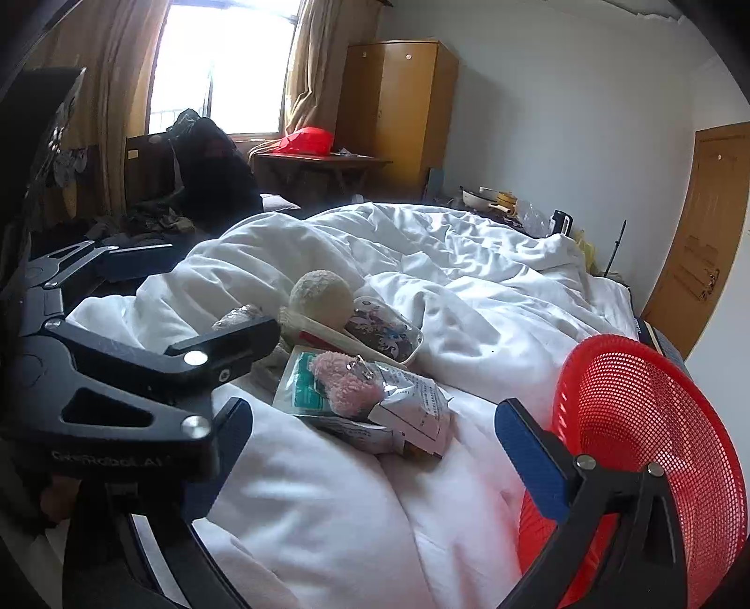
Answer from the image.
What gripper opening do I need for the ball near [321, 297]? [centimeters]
Somewhere near 6.5 centimeters.

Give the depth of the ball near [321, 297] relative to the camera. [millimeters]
It's about 275 millimeters away.

